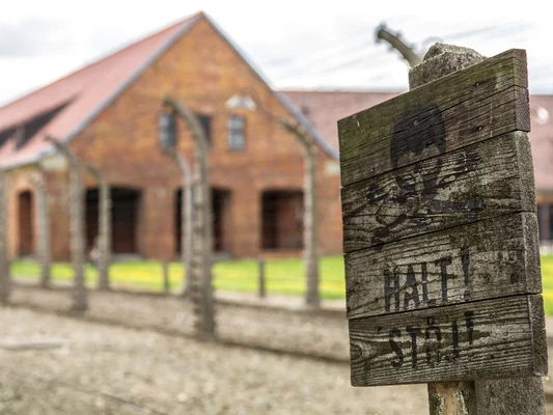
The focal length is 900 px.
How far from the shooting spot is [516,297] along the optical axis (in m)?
2.05

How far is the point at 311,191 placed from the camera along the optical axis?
14.0 m

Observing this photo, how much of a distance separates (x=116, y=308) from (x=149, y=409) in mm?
9220

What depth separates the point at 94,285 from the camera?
69.3ft

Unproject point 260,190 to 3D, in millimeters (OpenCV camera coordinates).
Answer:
(-534, -588, 30945)

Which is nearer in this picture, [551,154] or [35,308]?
[35,308]

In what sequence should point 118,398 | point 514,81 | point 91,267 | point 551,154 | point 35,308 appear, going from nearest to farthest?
point 514,81 → point 118,398 → point 35,308 → point 91,267 → point 551,154

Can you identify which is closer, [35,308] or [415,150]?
[415,150]

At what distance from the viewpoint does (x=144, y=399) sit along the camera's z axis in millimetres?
7489

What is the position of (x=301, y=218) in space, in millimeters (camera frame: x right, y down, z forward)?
(898, 393, 32492)

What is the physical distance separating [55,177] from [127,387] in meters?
20.8

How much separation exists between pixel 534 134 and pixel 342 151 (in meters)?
39.8

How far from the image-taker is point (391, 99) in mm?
2339

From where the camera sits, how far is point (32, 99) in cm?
3768

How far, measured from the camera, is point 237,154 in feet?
101

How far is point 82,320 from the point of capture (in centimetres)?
1475

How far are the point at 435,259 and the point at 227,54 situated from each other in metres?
29.2

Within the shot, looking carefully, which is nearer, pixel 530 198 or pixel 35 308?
pixel 530 198

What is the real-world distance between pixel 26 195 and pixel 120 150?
15.6ft

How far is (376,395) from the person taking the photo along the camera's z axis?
7437 millimetres

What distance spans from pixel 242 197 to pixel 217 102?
3360 mm

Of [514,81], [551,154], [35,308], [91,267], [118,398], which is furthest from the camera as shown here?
[551,154]

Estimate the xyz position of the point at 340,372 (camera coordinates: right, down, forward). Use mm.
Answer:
(617, 1587, 8634)
